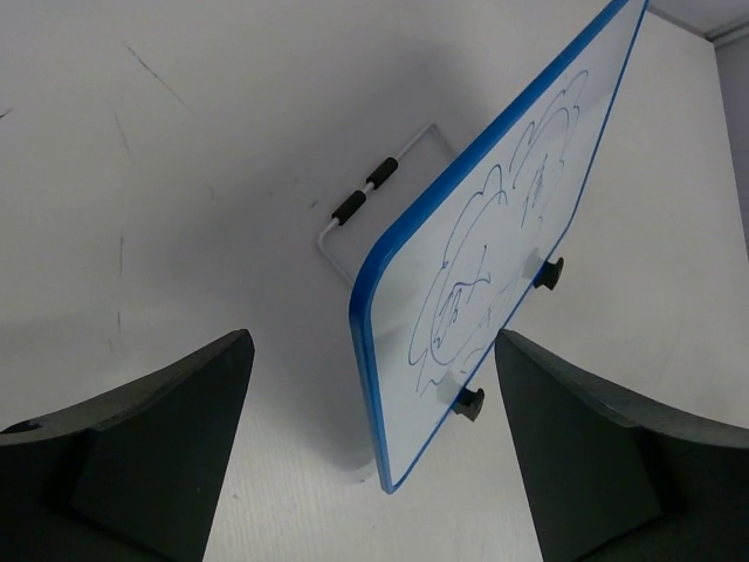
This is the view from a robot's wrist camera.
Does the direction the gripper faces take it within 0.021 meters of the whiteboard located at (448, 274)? No
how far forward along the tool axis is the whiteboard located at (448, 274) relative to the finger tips 3.9 centimeters
